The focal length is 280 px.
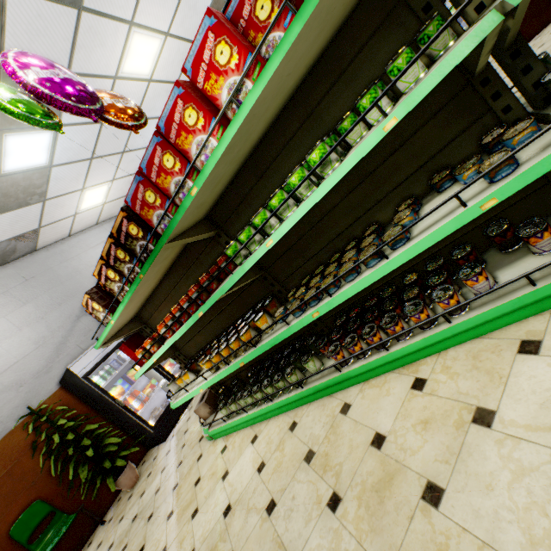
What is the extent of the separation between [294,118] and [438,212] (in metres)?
1.15

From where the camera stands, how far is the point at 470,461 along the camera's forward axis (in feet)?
4.16

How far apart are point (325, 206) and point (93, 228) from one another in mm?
8047

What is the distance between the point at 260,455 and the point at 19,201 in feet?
19.8

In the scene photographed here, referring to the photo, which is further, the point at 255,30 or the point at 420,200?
the point at 420,200

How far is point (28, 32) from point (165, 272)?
10.9 feet

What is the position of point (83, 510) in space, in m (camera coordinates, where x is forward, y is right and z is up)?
(4.63, -3.24, -3.96)

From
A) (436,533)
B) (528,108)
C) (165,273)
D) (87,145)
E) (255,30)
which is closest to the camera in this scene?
(436,533)

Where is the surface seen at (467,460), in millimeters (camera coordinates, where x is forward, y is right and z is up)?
(1284, 893, -861)

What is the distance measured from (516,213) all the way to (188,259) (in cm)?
277

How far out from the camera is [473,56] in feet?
4.23

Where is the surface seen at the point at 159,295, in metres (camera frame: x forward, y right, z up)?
(3.41, -1.43, -0.25)

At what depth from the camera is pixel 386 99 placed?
1.47 meters

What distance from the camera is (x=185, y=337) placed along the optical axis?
12.1 feet

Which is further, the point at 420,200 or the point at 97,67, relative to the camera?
the point at 97,67

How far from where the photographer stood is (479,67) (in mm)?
1402

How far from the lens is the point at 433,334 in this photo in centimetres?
180

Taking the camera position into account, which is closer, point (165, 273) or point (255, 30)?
point (255, 30)

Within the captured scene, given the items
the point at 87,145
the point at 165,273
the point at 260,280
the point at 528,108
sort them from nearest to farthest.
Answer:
the point at 528,108, the point at 260,280, the point at 165,273, the point at 87,145

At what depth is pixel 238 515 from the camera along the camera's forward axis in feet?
7.29

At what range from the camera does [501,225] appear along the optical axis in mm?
1777

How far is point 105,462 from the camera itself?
15.3ft

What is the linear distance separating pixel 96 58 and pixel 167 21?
1.46 meters
